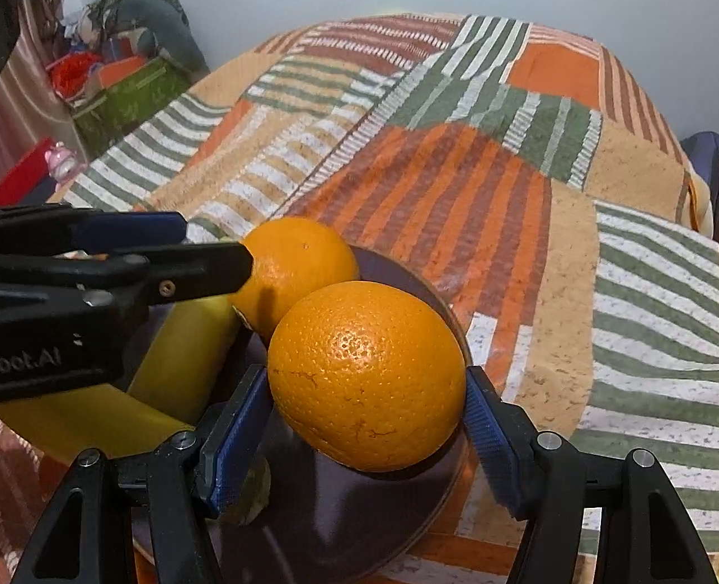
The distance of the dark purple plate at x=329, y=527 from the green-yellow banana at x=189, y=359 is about 9.5 centimetres.
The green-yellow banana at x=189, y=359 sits 14.3 centimetres from the camera.
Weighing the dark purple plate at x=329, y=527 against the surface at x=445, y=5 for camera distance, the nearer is the dark purple plate at x=329, y=527.
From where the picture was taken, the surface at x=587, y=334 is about 14.5 centimetres away.
